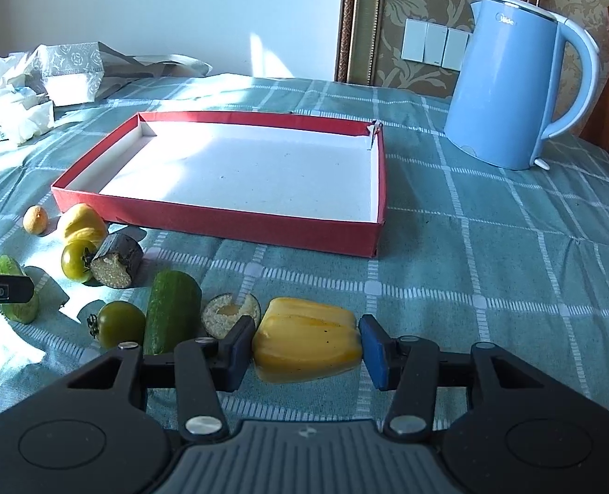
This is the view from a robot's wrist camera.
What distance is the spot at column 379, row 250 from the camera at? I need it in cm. 28.5 centimetres.
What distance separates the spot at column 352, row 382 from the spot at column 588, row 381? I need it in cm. 19.2 centimetres.
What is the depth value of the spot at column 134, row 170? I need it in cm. 35.5 centimetres.
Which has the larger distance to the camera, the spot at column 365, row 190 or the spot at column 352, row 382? The spot at column 365, row 190.
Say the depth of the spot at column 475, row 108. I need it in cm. 40.2 centimetres.
